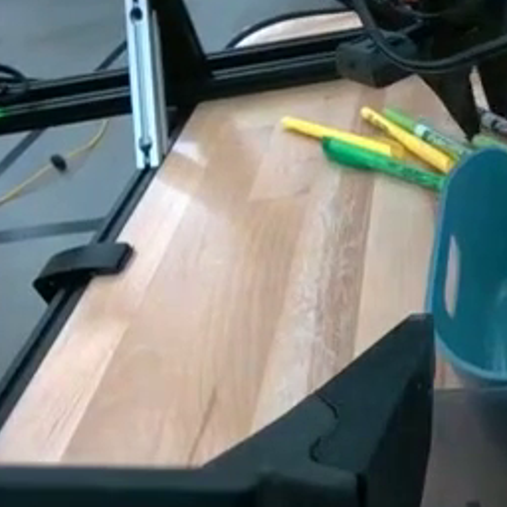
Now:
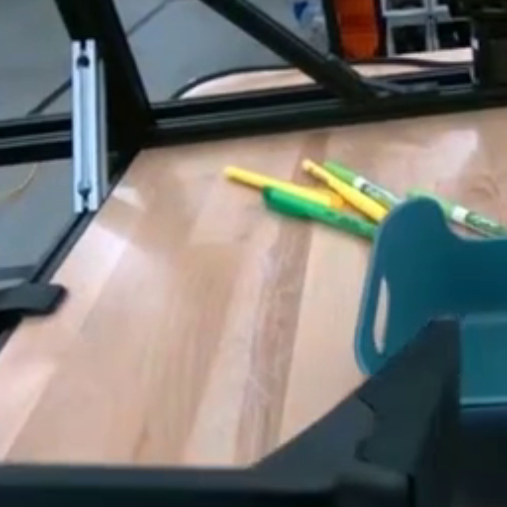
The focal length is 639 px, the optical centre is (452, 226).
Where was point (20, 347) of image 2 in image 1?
[92, 307]
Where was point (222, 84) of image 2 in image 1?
[277, 30]
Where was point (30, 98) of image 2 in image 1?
[99, 52]
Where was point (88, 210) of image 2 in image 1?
[149, 167]
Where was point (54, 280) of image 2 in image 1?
[120, 238]
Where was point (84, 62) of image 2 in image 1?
[137, 14]
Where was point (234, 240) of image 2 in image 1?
[295, 194]
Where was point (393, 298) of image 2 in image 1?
[463, 255]
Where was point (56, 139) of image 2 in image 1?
[119, 94]
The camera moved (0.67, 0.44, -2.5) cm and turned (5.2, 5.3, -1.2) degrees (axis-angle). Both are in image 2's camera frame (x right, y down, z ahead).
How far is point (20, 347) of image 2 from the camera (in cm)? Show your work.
Match in image 1: (92, 307)
Lens distortion: too large to triangulate
Depth ≈ 38.4 cm
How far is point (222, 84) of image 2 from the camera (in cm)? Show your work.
Match in image 1: (277, 30)
Lens distortion: small
With the camera's turn undone = (277, 30) rotated by (-5.2, -5.3, 1.2) degrees = (220, 83)
Shift in x = 220 - 222 = -2 px, too small to triangulate
Depth ≈ 70.2 cm
